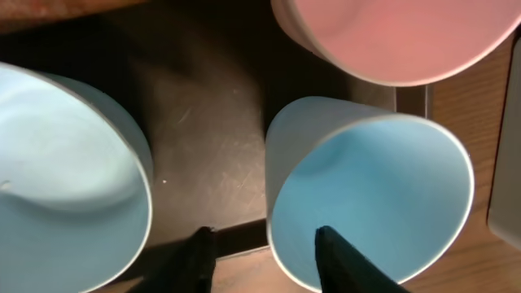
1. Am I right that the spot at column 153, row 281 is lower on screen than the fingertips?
Yes.
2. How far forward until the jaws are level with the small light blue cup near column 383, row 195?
Roughly 3.0 centimeters.
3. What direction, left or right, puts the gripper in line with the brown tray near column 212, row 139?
Looks like left.
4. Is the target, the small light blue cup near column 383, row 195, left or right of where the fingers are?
For the small light blue cup near column 383, row 195, it's right.
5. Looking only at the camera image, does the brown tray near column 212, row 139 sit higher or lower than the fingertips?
In the camera image, the brown tray near column 212, row 139 appears higher than the fingertips.
